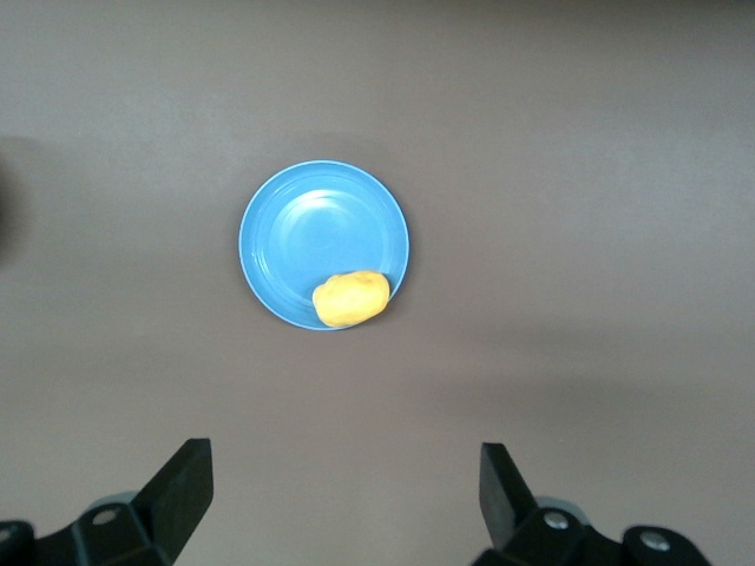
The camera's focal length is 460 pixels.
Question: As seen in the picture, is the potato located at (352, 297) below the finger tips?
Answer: Nope.

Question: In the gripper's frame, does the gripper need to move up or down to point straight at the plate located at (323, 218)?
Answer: Up.

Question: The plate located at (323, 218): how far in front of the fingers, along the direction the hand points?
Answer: 40.3 centimetres.

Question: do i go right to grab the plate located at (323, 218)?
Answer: Nope.

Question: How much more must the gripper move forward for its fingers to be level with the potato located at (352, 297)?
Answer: 35.5 centimetres.

